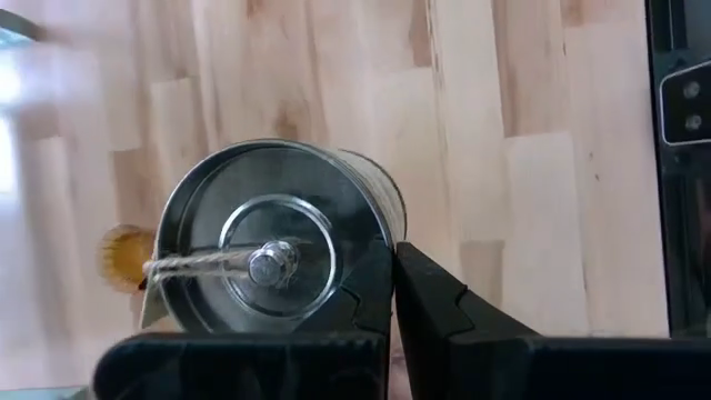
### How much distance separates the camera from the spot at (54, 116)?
Roughly 29.9 cm

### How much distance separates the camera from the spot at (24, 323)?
Roughly 31.3 cm

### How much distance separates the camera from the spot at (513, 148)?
Roughly 25.1 cm

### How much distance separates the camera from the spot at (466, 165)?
Roughly 25.6 cm

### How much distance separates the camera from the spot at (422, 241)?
Roughly 26.3 cm

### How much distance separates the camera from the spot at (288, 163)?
Roughly 12.2 cm

